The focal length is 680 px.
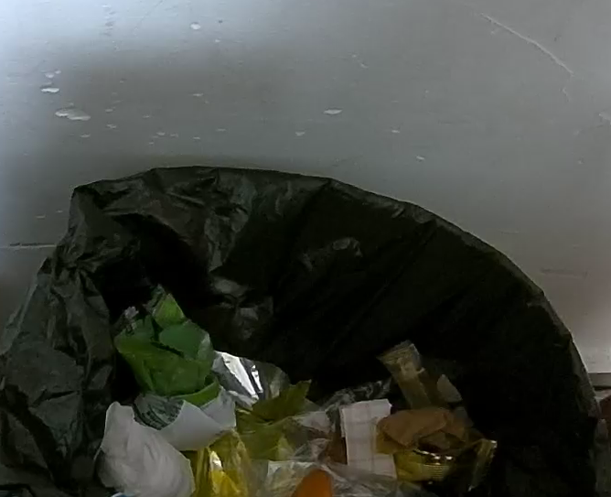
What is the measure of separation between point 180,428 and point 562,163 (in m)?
0.239

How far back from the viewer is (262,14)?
0.803 ft

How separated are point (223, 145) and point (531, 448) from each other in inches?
8.44

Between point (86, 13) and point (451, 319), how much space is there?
0.743ft

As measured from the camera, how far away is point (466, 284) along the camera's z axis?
1.076 ft

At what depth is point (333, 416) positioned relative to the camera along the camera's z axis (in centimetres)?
35.6

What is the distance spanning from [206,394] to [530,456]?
169mm

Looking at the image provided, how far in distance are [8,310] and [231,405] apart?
0.210 meters

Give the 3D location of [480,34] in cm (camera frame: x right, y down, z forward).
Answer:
(7.1, -8.7, 26.0)

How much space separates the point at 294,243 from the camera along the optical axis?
0.339 meters

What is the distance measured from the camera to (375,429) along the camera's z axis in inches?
13.57

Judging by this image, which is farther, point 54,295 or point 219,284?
point 219,284

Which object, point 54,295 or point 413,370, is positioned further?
point 413,370

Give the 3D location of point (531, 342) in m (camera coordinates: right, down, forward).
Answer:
(0.110, 0.043, 0.316)

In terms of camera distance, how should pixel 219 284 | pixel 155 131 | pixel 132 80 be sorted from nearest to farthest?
pixel 132 80
pixel 155 131
pixel 219 284

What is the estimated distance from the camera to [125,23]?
0.788 ft

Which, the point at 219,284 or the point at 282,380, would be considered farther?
the point at 282,380

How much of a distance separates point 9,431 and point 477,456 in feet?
0.808

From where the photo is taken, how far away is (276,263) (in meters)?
0.343

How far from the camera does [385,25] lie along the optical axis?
254 mm

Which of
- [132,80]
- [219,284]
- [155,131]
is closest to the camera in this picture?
[132,80]

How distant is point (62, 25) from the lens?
0.773ft

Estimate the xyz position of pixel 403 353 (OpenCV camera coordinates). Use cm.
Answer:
(5.3, 5.5, 36.3)
